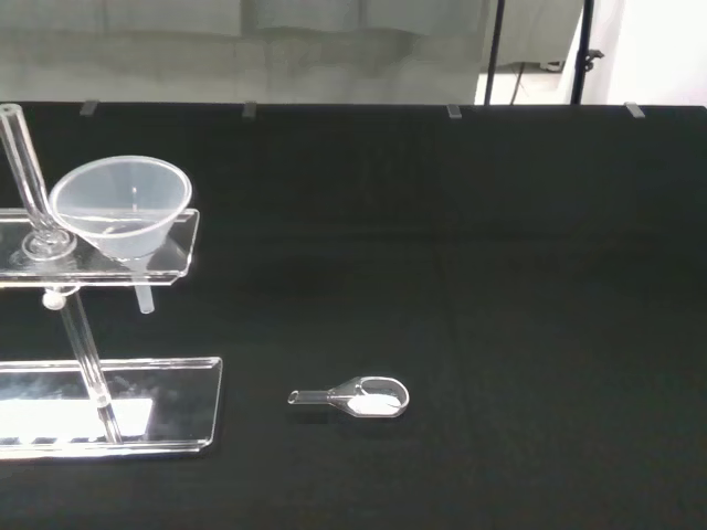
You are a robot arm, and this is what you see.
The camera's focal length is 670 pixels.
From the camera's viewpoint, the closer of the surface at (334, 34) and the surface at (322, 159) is the surface at (322, 159).
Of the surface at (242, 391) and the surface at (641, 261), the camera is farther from the surface at (641, 261).
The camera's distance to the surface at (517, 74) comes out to 233.4 cm.
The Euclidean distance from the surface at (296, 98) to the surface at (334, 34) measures 13.1 cm.
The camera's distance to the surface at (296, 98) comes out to 120.7 cm.
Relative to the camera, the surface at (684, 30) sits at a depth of 126.3 cm.
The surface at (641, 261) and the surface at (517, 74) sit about 170.5 cm from each other.
